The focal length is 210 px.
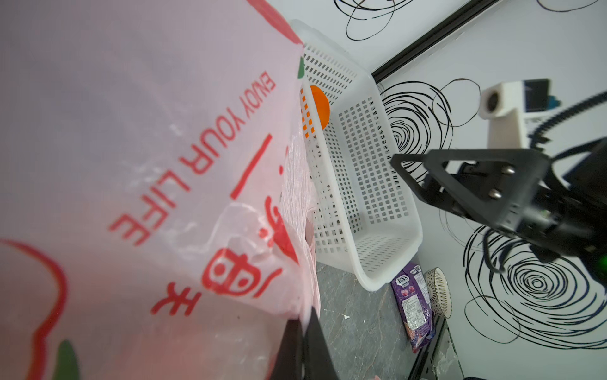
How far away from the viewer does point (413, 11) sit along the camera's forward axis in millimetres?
527

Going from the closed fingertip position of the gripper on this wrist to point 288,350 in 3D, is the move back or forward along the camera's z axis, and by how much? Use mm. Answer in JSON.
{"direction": "back", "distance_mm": 28}

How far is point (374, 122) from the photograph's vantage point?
44.5 cm

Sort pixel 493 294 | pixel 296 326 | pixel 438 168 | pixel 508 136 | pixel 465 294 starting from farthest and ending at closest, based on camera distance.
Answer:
1. pixel 465 294
2. pixel 493 294
3. pixel 508 136
4. pixel 438 168
5. pixel 296 326

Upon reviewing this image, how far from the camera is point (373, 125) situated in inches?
17.55

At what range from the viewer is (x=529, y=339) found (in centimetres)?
54.9

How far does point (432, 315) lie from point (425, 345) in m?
0.090

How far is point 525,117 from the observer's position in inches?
8.35

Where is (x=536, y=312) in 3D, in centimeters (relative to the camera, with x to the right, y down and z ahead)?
(59.6, 28.5, 53.5)

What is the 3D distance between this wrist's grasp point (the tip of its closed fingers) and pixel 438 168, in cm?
17.7

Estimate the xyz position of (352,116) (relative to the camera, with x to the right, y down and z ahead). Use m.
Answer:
(0.112, -0.156, 0.468)

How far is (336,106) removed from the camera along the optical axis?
0.479 meters

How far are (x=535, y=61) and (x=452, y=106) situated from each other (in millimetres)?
169

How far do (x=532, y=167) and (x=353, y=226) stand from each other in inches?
11.64

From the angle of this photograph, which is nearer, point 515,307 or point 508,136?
point 508,136

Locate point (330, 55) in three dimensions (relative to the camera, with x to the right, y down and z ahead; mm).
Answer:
(48, -213, 355)

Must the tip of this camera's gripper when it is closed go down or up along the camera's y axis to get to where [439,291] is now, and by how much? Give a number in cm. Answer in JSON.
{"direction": "down", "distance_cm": 20.1}

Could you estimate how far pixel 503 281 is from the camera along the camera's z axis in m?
0.571

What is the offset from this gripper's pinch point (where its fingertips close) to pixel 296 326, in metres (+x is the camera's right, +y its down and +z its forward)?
(-0.002, -0.005, -0.018)

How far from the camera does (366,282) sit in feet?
0.797

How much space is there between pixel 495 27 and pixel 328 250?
27.28 inches

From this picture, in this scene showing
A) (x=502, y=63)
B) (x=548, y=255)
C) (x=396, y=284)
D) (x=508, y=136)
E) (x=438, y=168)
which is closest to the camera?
(x=438, y=168)

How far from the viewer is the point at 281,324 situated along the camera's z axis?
0.273 feet

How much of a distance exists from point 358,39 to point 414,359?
0.741 metres

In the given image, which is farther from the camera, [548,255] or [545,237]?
[548,255]

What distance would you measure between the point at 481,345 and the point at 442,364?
0.165 metres

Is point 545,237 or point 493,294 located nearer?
point 545,237
